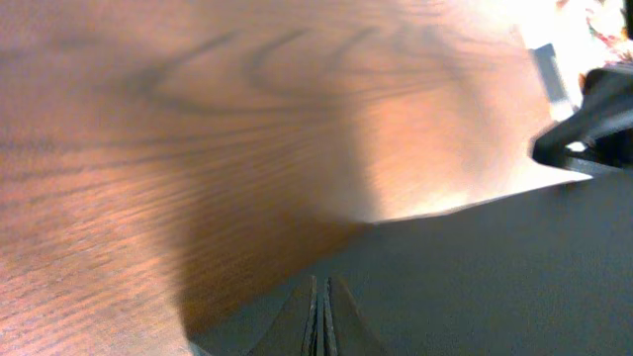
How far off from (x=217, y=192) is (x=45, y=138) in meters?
0.108

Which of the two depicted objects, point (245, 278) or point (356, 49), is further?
point (356, 49)

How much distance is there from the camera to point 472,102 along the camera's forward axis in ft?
1.749

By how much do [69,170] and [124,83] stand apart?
0.069 meters

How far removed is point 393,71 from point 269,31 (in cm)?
18.0

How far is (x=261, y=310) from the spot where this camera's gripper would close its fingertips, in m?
0.151

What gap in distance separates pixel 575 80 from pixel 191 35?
3.243ft

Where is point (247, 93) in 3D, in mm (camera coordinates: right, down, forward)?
(-62, -74, 278)

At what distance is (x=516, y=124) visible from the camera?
635 mm

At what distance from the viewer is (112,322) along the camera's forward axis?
0.191m

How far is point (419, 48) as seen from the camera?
465 mm

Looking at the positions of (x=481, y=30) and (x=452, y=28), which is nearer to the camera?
(x=452, y=28)

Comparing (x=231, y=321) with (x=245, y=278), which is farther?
(x=245, y=278)

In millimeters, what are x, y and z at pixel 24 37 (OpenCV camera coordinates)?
(-179, -85, 193)

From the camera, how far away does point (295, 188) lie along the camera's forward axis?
0.946 ft

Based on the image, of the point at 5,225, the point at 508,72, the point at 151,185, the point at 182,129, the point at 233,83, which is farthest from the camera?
the point at 508,72

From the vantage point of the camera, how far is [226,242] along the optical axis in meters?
0.242

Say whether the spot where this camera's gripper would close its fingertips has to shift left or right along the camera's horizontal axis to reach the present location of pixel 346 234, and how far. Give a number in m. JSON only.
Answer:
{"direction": "right", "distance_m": 0.027}

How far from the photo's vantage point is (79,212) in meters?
0.192

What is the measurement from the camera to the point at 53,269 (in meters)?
0.180

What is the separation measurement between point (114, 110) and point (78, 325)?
13.4 cm

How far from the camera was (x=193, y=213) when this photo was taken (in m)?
0.231

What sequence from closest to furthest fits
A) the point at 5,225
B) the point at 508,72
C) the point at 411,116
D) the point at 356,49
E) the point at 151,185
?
the point at 5,225, the point at 151,185, the point at 356,49, the point at 411,116, the point at 508,72

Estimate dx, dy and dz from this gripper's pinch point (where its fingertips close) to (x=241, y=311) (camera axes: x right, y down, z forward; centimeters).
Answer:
(-5.6, 6.4, 13.9)

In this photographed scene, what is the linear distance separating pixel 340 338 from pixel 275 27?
12.21 inches

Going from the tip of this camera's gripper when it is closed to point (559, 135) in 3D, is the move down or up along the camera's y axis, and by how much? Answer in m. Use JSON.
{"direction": "up", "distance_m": 0.059}

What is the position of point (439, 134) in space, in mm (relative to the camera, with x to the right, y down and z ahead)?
(169, -61, 451)
